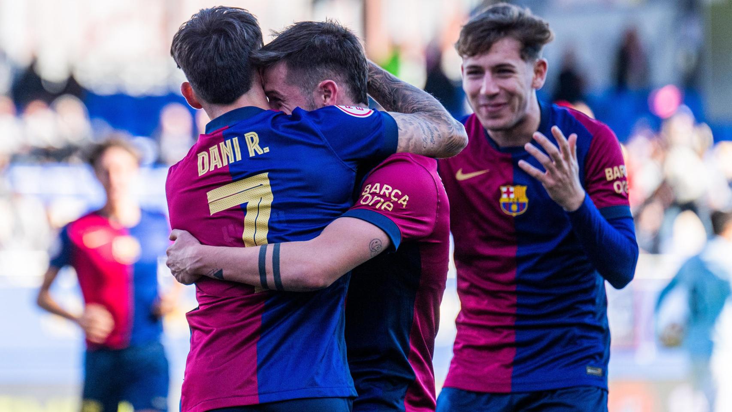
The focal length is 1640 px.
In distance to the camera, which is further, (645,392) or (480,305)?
(645,392)

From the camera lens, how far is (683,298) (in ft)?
51.6

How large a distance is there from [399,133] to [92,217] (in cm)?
726

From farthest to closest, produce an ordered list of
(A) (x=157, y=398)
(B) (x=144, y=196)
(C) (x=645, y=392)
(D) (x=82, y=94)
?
1. (D) (x=82, y=94)
2. (B) (x=144, y=196)
3. (C) (x=645, y=392)
4. (A) (x=157, y=398)

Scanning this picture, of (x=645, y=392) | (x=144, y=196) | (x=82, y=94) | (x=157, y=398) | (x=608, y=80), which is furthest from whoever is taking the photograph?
(x=608, y=80)

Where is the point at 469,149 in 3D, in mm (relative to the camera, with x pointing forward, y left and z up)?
(7430, -468, 258)

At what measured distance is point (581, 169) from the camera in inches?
271

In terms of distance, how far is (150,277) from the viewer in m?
11.8

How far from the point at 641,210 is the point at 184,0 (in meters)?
13.2

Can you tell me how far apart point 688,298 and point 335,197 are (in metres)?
10.7

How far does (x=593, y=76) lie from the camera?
36.4 meters

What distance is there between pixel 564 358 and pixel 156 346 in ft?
16.9

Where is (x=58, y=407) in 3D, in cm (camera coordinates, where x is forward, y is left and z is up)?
(1512, 284, -186)

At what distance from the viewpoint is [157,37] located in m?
32.6

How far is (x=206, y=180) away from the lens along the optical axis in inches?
194

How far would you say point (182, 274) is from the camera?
501 cm

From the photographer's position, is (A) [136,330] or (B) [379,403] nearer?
(B) [379,403]

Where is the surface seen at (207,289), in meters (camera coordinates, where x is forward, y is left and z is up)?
(4.95, 0.48, -0.25)

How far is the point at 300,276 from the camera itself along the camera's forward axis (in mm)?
4555

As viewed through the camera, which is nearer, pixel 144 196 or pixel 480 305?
pixel 480 305

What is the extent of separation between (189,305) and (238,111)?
1107cm

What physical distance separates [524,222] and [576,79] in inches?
898

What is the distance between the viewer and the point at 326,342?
186 inches
